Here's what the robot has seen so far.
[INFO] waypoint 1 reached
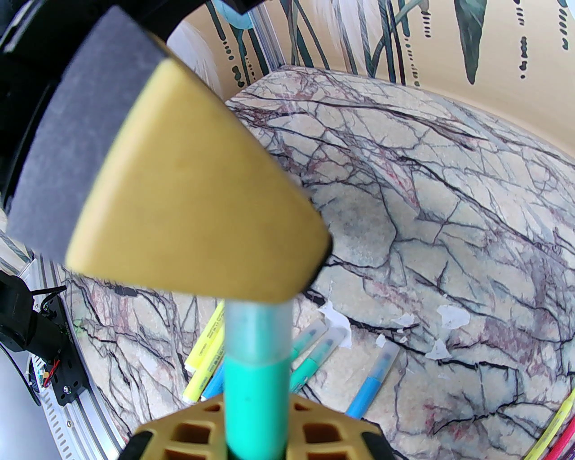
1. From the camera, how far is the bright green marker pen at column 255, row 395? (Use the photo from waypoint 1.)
The bright green marker pen at column 255, row 395 has a depth from the camera of 5.8 cm.
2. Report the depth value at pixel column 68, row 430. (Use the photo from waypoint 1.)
Pixel column 68, row 430 sits 26.5 cm from the camera.
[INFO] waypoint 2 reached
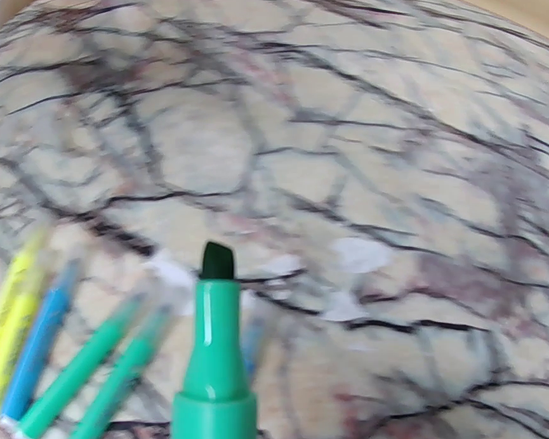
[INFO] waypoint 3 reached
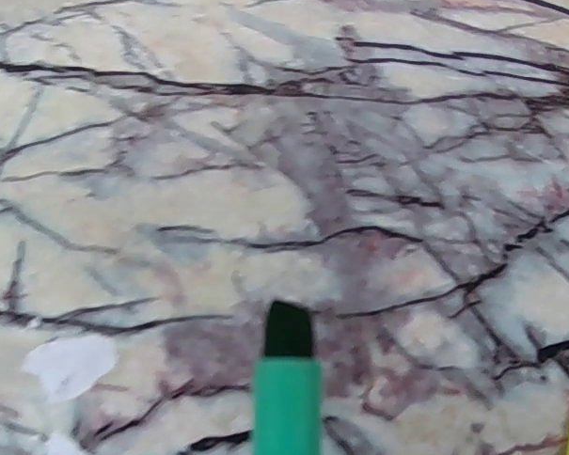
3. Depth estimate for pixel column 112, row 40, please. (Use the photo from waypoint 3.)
Pixel column 112, row 40 sits 30.6 cm from the camera.
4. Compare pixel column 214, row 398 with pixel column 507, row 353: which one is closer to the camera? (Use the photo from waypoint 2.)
In the comparison between pixel column 214, row 398 and pixel column 507, row 353, the closer to the camera is pixel column 214, row 398.
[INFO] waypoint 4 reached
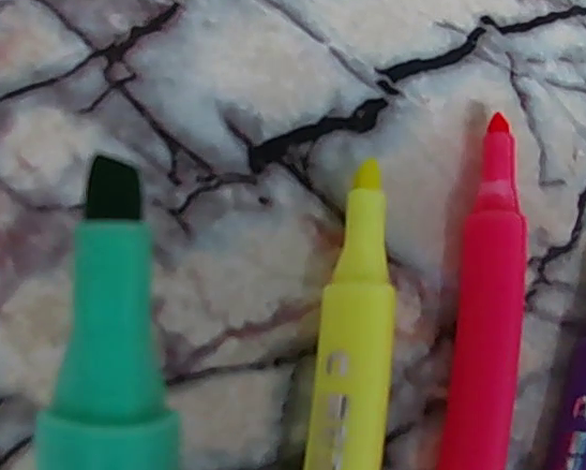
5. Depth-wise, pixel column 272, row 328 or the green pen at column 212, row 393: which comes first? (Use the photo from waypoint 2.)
Between the green pen at column 212, row 393 and pixel column 272, row 328, the nearer to the camera turns out to be the green pen at column 212, row 393.
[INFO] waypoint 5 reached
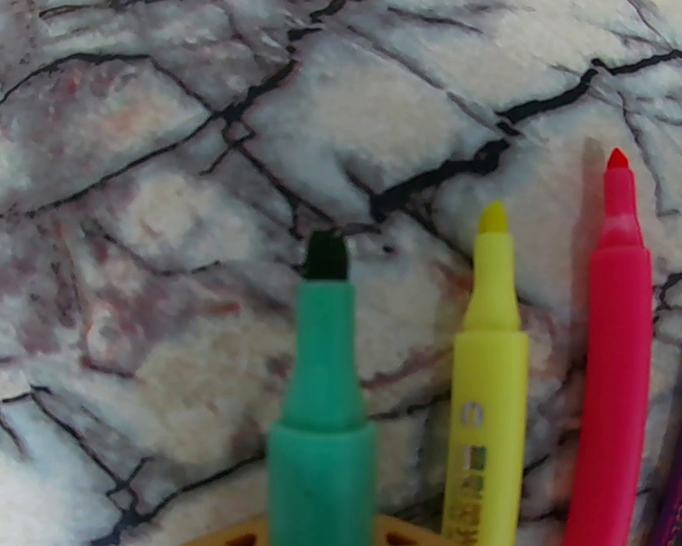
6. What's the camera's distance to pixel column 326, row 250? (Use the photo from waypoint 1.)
Pixel column 326, row 250 lies at roughly 5.2 cm from the camera.
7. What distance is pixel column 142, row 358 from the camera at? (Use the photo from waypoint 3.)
Looking through the camera, pixel column 142, row 358 is about 21.8 cm away.
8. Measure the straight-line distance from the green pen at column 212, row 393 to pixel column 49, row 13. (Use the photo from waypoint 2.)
The distance separating the green pen at column 212, row 393 and pixel column 49, row 13 is roughly 61.1 cm.
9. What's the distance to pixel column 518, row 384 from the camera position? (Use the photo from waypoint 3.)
The camera's distance to pixel column 518, row 384 comes out to 20.8 cm.
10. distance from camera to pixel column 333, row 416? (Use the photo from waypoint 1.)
Pixel column 333, row 416 has a depth from the camera of 6.8 cm.
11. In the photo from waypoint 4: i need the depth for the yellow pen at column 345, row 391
The yellow pen at column 345, row 391 is at a depth of 13.3 cm.
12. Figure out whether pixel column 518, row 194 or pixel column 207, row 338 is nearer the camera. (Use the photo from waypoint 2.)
Of the two, pixel column 207, row 338 and pixel column 518, row 194, the one nearest the camera is pixel column 207, row 338.
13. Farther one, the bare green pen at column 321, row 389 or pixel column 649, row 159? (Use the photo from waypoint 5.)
From the camera's viewpoint, the farther of the bare green pen at column 321, row 389 and pixel column 649, row 159 is pixel column 649, row 159.
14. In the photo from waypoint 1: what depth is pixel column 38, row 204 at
Along the camera's viewing axis, pixel column 38, row 204 is 4.3 cm out.
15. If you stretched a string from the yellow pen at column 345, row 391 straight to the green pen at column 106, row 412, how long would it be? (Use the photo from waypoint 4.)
The yellow pen at column 345, row 391 and the green pen at column 106, row 412 are 7.5 cm apart.
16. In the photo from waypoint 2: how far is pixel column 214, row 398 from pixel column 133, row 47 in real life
The 3D distance between pixel column 133, row 47 and pixel column 214, row 398 comes to 41.7 cm.
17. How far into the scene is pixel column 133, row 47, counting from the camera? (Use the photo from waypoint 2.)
The depth at pixel column 133, row 47 is 39.9 cm.
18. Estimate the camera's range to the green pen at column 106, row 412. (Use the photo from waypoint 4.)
The camera is separated from the green pen at column 106, row 412 by 6.5 cm.
